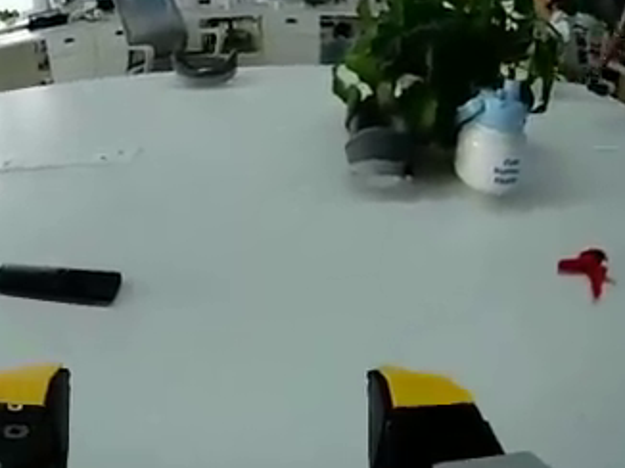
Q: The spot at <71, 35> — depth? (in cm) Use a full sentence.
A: Relative to the camera, the spot at <71, 35> sits at a depth of 219.4cm.
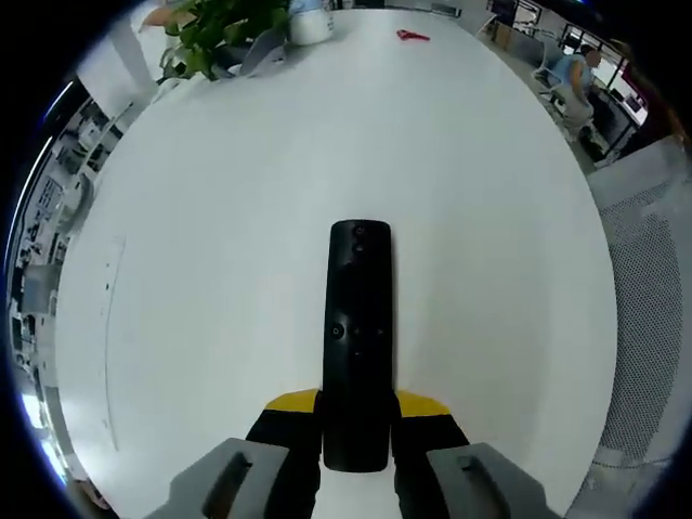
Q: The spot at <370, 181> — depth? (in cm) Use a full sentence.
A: Relative to the camera, the spot at <370, 181> sits at a depth of 17.0cm.
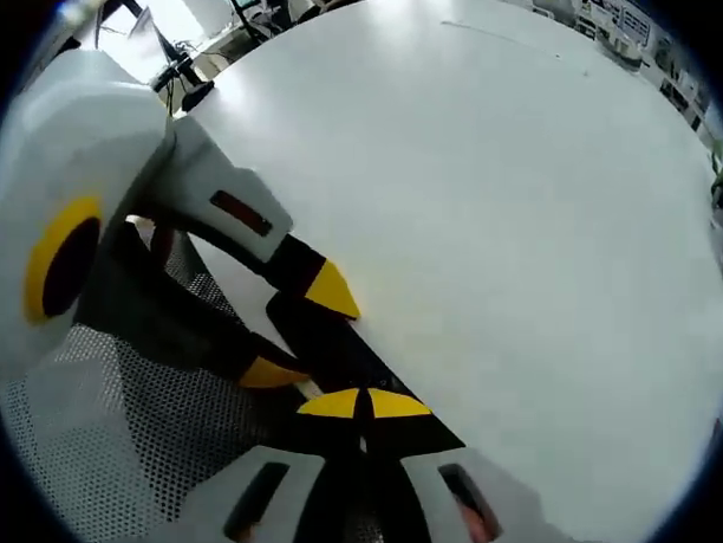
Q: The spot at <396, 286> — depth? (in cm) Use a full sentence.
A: Relative to the camera, the spot at <396, 286> sits at a depth of 15.3cm.
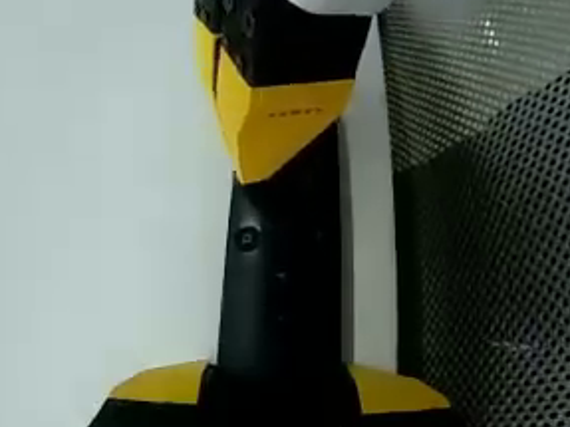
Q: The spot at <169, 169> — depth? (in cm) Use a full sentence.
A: Relative to the camera, the spot at <169, 169> sits at a depth of 16.3cm.
